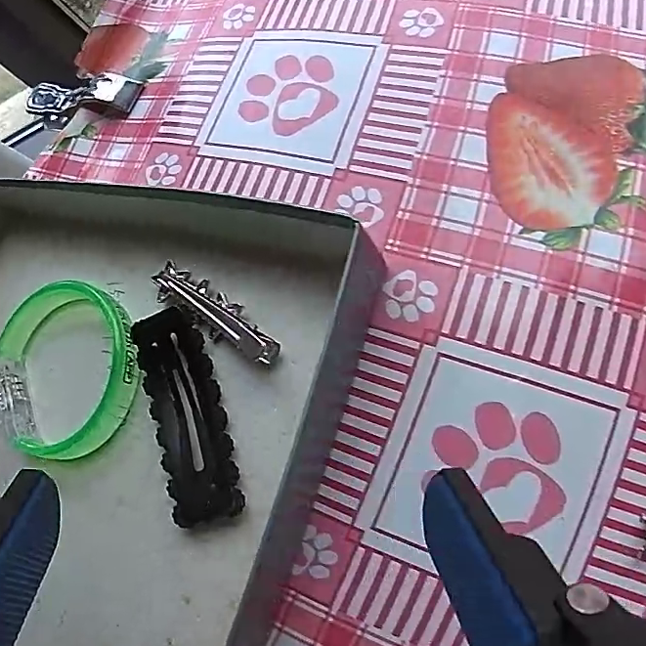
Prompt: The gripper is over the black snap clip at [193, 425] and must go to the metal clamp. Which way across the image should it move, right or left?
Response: left

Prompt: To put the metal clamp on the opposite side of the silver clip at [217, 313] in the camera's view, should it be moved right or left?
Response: right

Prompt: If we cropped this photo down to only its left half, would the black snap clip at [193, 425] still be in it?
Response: yes

